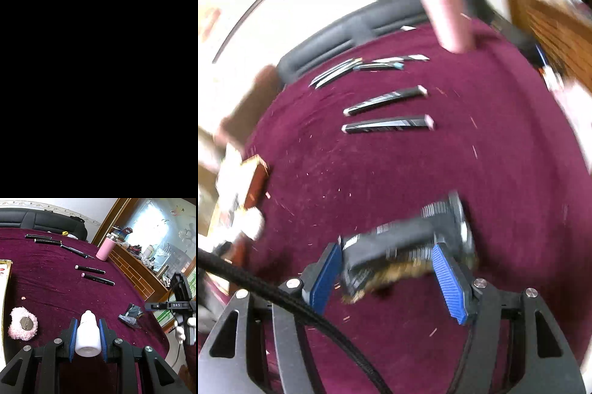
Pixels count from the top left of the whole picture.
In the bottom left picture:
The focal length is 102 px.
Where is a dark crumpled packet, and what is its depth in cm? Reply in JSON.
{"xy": [132, 316], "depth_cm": 26.6}
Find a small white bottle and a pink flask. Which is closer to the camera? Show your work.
Small white bottle: pixel (88, 338), depth ~ 8.1 cm
Pink flask: pixel (106, 247), depth ~ 52.2 cm
Comparison: 8.1 < 52.2
Answer: small white bottle
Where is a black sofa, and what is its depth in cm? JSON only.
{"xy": [28, 220], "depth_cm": 87.9}
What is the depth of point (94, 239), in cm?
157.0
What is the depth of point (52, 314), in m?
0.199
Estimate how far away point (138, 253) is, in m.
1.050
